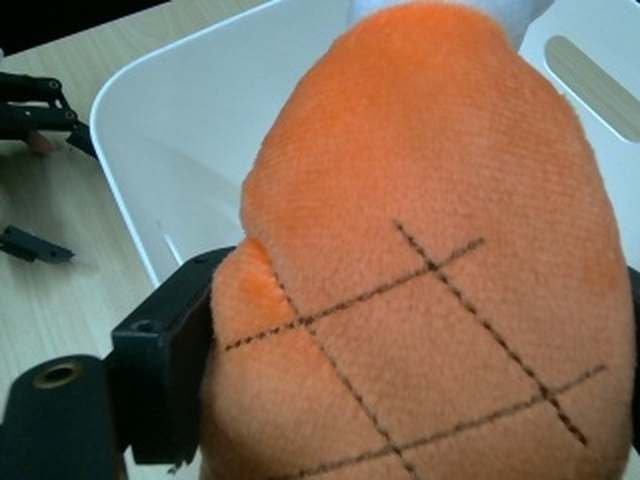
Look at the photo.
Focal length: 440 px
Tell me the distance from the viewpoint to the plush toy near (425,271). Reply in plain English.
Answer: The camera sees the plush toy near (425,271) at a depth of 5.8 cm.
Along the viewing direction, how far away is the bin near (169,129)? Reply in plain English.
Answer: The depth of the bin near (169,129) is 22.6 cm.
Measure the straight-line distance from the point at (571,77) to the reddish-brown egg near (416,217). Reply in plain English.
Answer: I don't see any reddish-brown egg in this image.
